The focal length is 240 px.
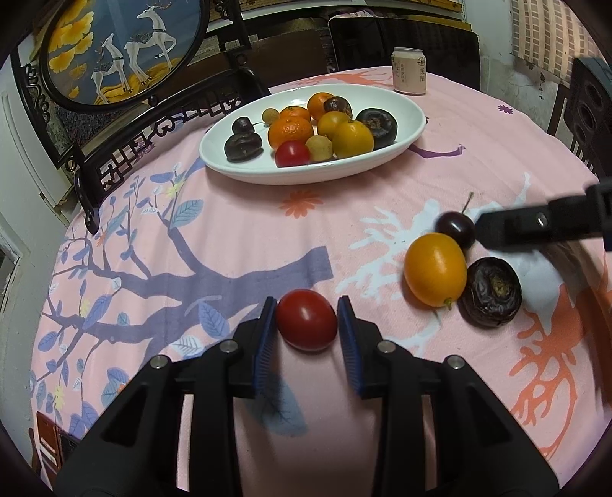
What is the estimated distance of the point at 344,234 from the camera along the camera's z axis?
0.157m

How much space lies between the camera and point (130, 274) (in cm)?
17.2

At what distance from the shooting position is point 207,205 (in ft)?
0.673

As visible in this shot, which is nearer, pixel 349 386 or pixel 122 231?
pixel 349 386

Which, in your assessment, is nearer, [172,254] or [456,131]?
[172,254]

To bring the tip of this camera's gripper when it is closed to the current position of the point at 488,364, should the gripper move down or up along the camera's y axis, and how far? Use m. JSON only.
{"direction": "down", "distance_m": 0.030}

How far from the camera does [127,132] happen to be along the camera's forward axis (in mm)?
272

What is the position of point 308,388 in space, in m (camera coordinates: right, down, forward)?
(0.001, 0.072, 0.100)

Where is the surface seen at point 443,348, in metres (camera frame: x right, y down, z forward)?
(0.072, 0.056, 0.098)

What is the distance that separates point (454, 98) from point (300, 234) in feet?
1.323

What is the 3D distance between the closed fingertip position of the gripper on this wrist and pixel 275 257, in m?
0.040

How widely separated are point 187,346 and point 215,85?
1.352 ft

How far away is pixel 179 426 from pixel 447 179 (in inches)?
9.47

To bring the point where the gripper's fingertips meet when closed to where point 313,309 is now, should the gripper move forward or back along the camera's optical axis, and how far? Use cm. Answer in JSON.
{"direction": "back", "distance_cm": 2.5}

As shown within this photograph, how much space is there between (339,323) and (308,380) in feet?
0.110

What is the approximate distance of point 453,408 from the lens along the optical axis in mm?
45

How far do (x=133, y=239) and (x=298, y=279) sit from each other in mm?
193

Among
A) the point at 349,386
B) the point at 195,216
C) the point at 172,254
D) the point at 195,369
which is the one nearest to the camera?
the point at 195,369

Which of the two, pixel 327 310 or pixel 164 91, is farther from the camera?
pixel 164 91

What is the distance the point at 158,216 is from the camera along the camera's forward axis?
216 mm

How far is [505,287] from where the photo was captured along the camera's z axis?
9.2 cm

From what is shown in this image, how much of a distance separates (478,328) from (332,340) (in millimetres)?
84

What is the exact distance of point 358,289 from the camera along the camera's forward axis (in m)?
0.130

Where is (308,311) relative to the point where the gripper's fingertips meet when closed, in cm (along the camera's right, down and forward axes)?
(0.1, -0.3, -2.6)

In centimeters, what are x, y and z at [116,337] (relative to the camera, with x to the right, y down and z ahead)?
(-15.3, 7.7, 13.2)

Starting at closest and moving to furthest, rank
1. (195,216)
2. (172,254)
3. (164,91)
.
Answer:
(172,254) → (195,216) → (164,91)

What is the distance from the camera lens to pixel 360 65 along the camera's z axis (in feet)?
2.842
